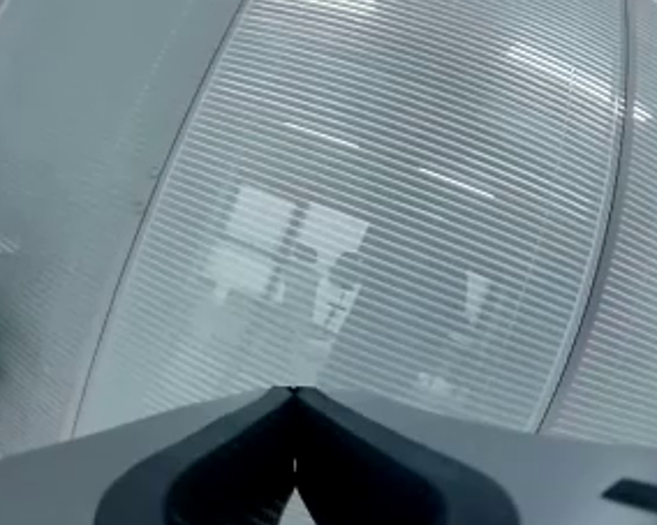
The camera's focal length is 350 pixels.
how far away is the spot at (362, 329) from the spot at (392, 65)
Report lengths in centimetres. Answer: Close to 64.4 cm.
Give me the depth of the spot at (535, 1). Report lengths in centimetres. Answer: Around 77.8 cm.
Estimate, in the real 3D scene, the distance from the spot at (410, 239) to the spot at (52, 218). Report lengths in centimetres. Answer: Around 98.5 cm, point to point.
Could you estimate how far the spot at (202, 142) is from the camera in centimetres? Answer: Looks like 80.5 cm.
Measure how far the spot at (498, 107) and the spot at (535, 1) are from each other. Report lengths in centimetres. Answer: Looks like 39.9 cm.
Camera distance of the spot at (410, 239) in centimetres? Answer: Depth: 78.6 cm.
